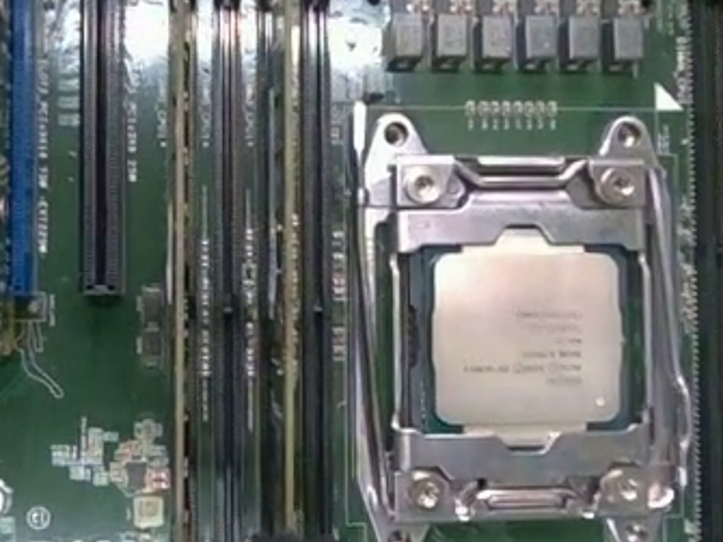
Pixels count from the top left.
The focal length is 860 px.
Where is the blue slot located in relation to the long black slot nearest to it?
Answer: The blue slot is to the left of the long black slot.
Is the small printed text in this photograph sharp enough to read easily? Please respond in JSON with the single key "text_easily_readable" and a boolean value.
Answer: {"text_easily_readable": false}
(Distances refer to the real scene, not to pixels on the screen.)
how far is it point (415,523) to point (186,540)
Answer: approx. 0.05 m
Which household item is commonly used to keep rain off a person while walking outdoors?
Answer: An umbrella
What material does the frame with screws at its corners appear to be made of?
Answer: Silvery metal
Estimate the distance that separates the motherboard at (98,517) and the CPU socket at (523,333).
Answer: approx. 0.11 m
